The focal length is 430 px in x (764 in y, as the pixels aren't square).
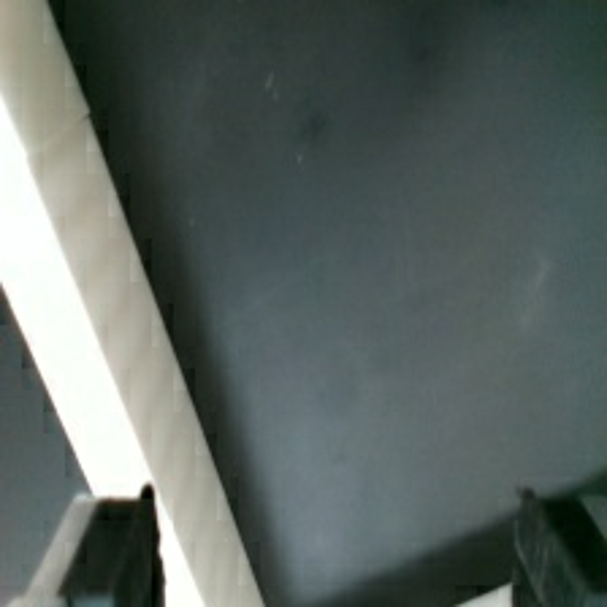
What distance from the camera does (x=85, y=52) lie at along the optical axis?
5.17 inches

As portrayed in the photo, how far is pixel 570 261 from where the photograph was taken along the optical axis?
13.4 cm

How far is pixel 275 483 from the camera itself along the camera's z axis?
166 millimetres

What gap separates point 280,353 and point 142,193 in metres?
0.055

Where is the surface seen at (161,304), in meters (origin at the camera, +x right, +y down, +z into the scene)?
(-0.052, 0.001, 0.151)

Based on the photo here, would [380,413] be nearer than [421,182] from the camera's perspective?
No

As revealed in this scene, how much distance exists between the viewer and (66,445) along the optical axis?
169 millimetres

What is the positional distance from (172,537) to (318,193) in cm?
7.8

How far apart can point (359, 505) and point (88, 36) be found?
0.423ft

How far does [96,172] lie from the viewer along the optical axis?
0.440 ft

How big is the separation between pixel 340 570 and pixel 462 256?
0.087m

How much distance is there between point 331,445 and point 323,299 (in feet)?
0.112

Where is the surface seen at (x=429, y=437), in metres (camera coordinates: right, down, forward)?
(0.044, 0.028, 0.155)

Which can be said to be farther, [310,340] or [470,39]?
[310,340]

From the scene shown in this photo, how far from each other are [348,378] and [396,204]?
0.128 feet

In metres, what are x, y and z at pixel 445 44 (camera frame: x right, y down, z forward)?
(0.039, -0.041, 0.122)

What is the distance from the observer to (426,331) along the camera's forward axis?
5.69 inches

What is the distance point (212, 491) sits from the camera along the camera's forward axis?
16.2 cm

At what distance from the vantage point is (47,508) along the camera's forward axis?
178mm

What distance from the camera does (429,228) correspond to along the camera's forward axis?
0.136 m

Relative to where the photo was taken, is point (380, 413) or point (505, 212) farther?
point (380, 413)
